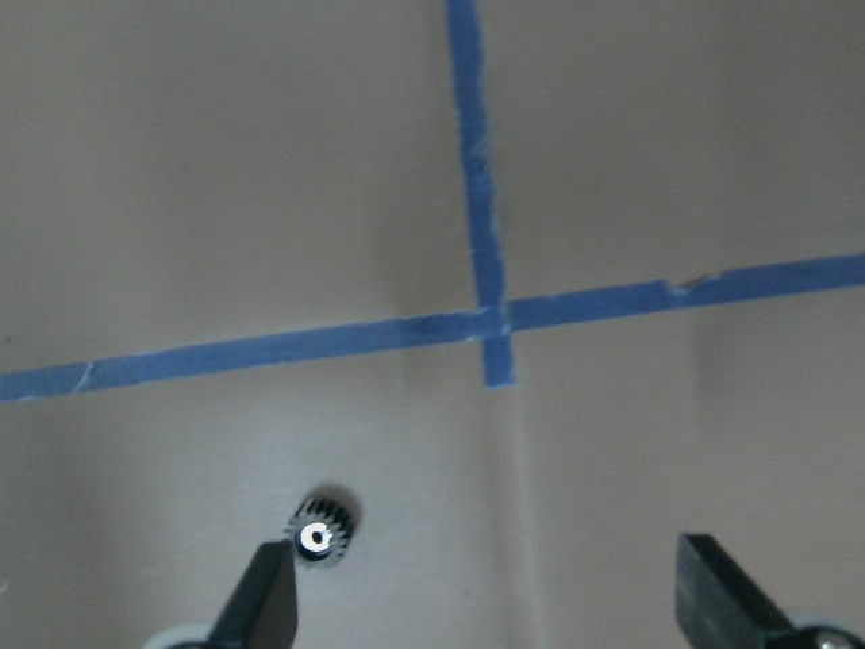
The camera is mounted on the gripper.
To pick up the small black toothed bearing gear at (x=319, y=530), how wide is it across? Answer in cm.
2.1
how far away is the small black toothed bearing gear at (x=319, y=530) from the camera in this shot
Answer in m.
0.220
